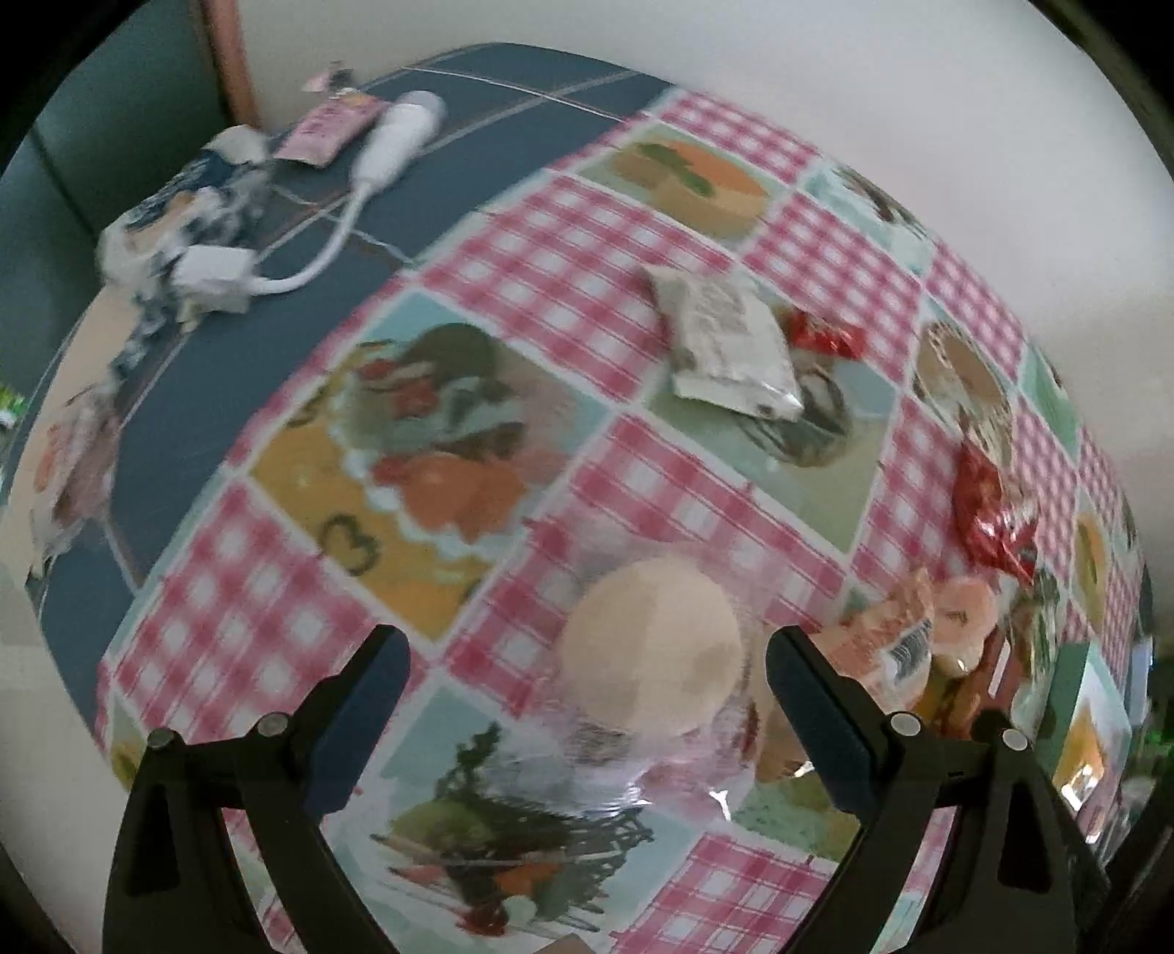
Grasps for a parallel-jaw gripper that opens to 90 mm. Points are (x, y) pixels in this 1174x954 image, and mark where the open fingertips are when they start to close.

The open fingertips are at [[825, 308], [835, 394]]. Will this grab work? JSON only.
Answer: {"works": true}

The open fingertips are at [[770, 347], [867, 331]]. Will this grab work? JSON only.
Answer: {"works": false, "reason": "blocked"}

